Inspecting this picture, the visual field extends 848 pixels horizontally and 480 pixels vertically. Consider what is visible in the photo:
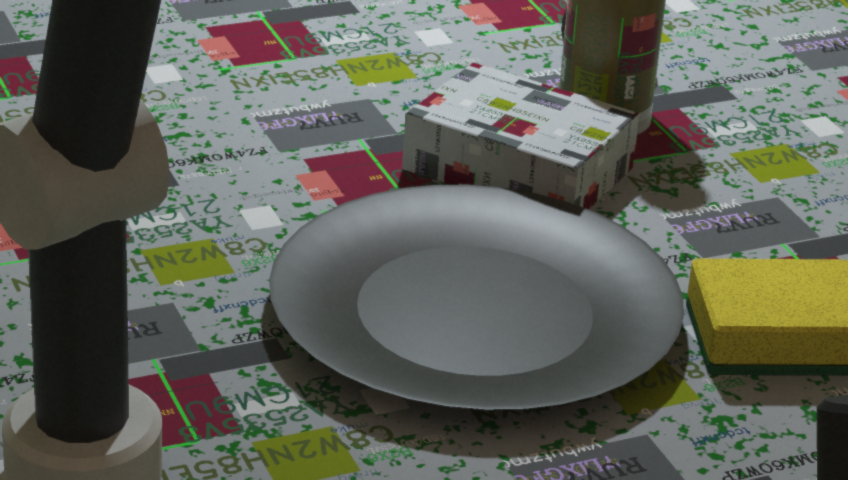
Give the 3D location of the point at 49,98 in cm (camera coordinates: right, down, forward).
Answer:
(-15.1, -5.7, 88.9)

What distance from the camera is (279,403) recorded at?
107.9 centimetres

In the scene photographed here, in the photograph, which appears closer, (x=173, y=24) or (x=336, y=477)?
(x=336, y=477)

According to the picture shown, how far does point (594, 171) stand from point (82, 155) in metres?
0.416

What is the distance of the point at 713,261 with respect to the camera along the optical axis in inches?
45.66

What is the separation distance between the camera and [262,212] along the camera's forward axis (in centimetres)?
123.4

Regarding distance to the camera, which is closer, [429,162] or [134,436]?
[134,436]

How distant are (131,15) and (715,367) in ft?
1.316

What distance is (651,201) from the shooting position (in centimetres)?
126.9

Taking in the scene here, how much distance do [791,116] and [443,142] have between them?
24.4 centimetres

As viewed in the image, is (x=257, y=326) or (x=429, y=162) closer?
(x=257, y=326)

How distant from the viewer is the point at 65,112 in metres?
0.888

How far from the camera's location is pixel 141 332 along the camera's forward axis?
112.5cm

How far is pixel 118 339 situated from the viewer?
968mm

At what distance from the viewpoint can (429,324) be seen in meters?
1.139

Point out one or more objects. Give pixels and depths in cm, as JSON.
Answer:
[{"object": "box", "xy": [519, 137], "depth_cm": 124.7}]

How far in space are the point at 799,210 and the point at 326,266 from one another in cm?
28.8

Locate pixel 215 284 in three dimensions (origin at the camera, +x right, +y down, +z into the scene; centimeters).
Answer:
(-11.0, 2.4, 116.7)
